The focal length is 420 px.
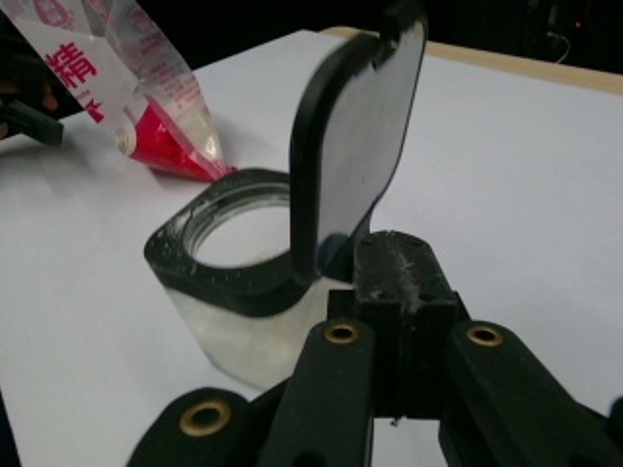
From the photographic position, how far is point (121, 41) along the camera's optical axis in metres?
0.32

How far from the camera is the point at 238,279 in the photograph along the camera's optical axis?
153mm

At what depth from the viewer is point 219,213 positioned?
0.20 meters

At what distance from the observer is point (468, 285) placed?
0.24 m

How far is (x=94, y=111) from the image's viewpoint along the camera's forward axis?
32.4 centimetres

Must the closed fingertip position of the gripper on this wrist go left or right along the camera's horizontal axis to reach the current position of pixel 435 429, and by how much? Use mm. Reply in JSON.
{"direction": "right", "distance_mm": 36}

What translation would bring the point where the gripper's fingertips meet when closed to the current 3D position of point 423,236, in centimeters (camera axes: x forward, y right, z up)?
(16.1, 5.5, 0.5)

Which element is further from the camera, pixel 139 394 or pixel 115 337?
pixel 115 337

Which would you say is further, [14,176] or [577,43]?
[577,43]

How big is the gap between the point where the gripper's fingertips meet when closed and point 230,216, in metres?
0.10

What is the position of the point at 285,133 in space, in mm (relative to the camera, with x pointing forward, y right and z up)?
(416, -25, 98)

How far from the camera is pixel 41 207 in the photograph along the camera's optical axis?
1.284ft

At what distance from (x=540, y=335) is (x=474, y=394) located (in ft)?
0.57

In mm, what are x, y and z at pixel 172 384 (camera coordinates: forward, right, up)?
(223, -71, -78)

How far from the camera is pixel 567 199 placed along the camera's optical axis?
10.82 inches

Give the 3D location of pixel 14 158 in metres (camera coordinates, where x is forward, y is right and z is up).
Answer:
(0.479, -0.318, 0.081)

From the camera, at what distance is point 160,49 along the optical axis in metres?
0.34

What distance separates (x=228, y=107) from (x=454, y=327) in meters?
0.46

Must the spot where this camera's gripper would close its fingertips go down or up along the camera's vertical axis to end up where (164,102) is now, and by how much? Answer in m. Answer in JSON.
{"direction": "up", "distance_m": 0.108}

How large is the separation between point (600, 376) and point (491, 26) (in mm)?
1471

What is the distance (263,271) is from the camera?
0.505ft

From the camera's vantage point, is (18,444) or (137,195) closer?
(18,444)

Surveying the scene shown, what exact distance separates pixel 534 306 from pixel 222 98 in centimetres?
42.0

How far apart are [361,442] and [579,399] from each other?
0.582 ft

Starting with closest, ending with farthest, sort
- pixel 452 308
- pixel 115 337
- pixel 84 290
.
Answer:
pixel 452 308, pixel 115 337, pixel 84 290

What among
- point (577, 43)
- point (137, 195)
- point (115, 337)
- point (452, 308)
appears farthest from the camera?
point (577, 43)

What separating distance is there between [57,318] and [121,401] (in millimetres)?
91
